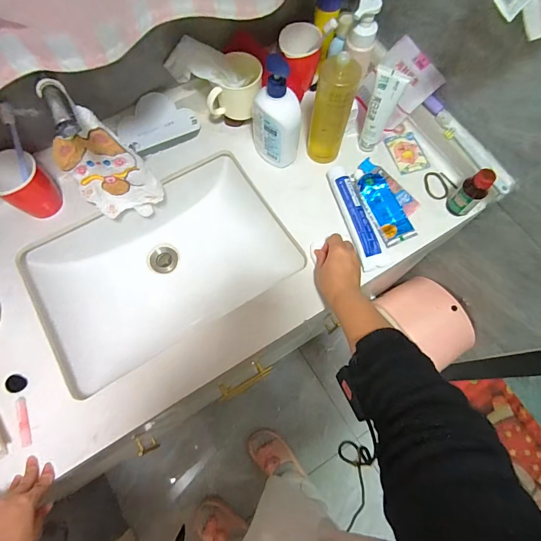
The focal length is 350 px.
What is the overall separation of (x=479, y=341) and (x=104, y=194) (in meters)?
0.938

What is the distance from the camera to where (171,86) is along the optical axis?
646 mm

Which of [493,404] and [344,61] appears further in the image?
[493,404]

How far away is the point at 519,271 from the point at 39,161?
3.030 feet

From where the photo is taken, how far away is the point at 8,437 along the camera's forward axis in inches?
20.12

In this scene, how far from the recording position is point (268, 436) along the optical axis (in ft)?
4.056

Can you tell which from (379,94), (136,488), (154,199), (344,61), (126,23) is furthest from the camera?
(136,488)

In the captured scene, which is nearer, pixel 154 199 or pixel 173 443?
pixel 154 199

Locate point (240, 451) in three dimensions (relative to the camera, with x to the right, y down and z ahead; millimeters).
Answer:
(-112, 669, 1297)

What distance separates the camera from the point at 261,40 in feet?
2.161

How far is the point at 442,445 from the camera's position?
287mm

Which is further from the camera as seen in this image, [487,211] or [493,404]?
[493,404]

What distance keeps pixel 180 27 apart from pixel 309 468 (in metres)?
1.327

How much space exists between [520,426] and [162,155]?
1.498 meters

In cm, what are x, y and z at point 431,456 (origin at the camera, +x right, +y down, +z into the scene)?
(12.8, 14.8, 27.9)

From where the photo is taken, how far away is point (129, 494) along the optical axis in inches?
48.65

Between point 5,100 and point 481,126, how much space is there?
0.766 metres

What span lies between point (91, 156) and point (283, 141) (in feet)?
1.011

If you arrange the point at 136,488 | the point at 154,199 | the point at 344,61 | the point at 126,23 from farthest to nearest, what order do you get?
the point at 136,488 > the point at 154,199 > the point at 344,61 > the point at 126,23

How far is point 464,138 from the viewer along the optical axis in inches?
25.17

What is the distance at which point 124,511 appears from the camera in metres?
1.236

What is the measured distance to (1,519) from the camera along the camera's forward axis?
39.5 cm

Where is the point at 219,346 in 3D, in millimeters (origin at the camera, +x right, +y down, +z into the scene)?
(-82, 123, 568)
